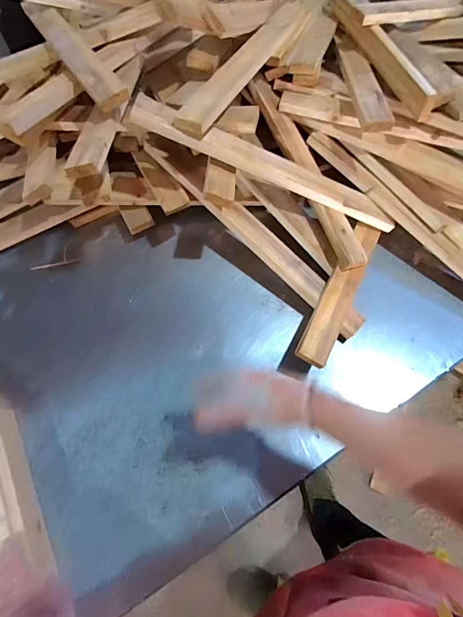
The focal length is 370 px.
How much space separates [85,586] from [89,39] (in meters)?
0.94

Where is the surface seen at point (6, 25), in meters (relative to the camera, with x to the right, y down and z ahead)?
(-0.716, -0.898, 1.172)

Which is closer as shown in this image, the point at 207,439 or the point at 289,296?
the point at 207,439

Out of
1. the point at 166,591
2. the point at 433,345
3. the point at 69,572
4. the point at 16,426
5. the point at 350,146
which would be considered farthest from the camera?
the point at 166,591

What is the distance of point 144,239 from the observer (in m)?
0.77

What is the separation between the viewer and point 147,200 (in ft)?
2.36

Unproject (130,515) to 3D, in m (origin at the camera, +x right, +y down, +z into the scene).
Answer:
(-0.153, 0.314, 0.561)

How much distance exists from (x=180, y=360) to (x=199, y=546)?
0.945ft

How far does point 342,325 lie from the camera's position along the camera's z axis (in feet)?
2.07

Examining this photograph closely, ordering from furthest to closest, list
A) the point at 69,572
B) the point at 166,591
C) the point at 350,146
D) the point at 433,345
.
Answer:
the point at 166,591 → the point at 350,146 → the point at 433,345 → the point at 69,572

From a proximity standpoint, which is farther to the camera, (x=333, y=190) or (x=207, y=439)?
(x=333, y=190)

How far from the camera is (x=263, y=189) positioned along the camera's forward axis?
717 millimetres

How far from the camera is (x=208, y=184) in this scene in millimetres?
605

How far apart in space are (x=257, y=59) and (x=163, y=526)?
0.83 meters

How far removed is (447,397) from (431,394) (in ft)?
0.21

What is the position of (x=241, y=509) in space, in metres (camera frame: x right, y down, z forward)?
(0.015, 0.306, 0.560)

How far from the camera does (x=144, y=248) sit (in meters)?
0.77

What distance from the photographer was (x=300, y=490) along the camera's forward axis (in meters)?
1.24

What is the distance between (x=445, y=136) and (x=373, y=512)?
1.20m

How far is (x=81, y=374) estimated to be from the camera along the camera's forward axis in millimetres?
658

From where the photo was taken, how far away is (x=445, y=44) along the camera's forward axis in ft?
2.72

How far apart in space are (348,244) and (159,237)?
1.240 feet

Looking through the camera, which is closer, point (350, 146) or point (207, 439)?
point (207, 439)
